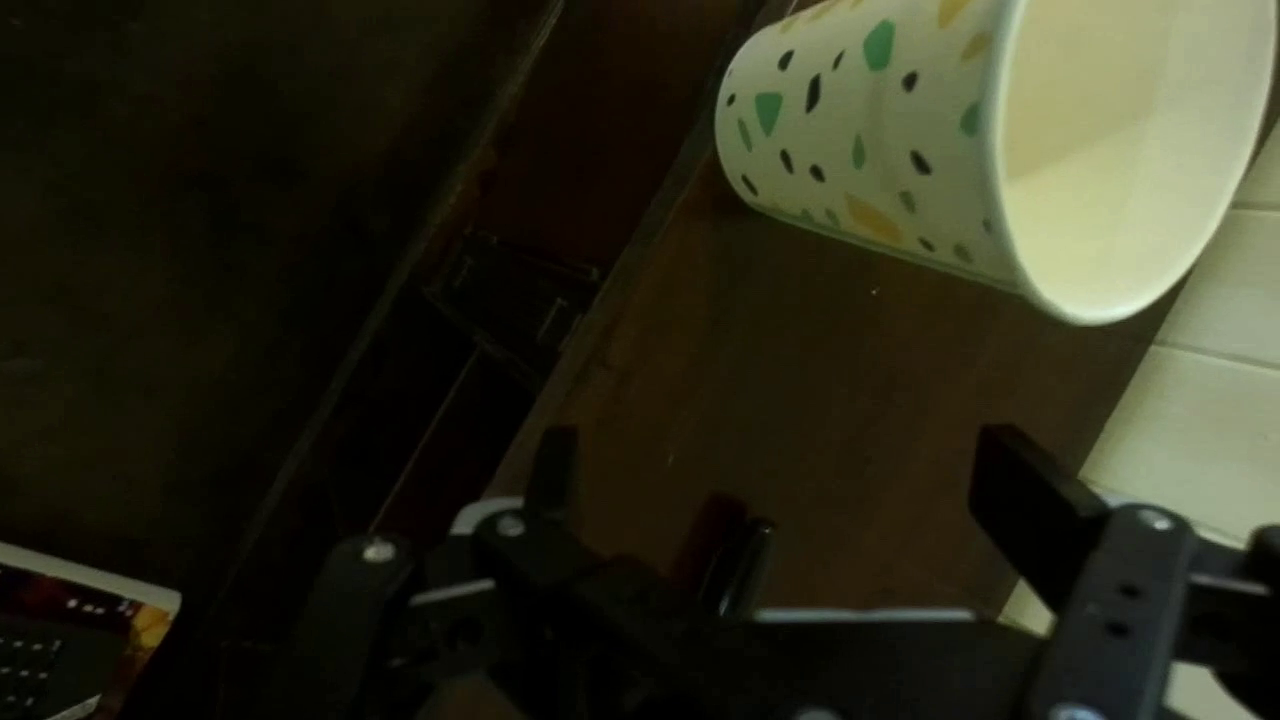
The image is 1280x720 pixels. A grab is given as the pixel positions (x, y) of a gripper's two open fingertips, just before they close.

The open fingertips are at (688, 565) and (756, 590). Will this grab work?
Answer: Yes

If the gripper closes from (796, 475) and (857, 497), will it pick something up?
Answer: No

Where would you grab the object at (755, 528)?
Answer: [[700, 621], [775, 481]]

